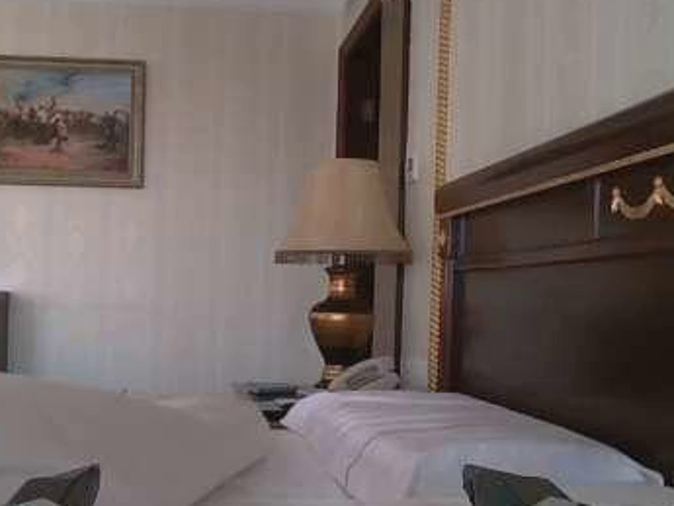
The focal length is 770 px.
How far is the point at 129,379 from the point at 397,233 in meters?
1.739

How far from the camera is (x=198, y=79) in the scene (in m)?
3.644

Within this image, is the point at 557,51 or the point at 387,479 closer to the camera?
the point at 387,479

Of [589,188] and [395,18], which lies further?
[395,18]

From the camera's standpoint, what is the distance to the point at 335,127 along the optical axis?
12.300ft

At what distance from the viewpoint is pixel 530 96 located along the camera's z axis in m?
1.680

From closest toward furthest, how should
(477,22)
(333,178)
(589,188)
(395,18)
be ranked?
(589,188)
(477,22)
(333,178)
(395,18)

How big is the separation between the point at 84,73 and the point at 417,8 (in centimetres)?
173.9

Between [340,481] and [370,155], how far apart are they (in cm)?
250.0

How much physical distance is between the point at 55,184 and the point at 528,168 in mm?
2575

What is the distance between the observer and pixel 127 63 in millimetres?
3573

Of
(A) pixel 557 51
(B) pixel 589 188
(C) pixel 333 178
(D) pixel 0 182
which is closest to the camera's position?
(B) pixel 589 188

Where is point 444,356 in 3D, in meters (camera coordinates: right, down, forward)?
(0.263, 0.260, 1.937)

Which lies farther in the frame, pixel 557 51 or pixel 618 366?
pixel 557 51

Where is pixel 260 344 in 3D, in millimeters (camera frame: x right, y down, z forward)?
(-367, 441, 3632)

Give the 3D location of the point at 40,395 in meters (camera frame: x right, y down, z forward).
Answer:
(-0.299, 0.144, 0.737)

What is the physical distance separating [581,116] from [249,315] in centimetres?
238.9

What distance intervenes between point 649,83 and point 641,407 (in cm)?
50.2

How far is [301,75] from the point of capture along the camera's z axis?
374.3 centimetres

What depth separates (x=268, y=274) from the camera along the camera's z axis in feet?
12.005

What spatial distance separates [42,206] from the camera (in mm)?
3467

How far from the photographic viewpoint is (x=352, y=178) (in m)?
2.367

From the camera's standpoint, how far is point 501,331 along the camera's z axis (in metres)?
1.673
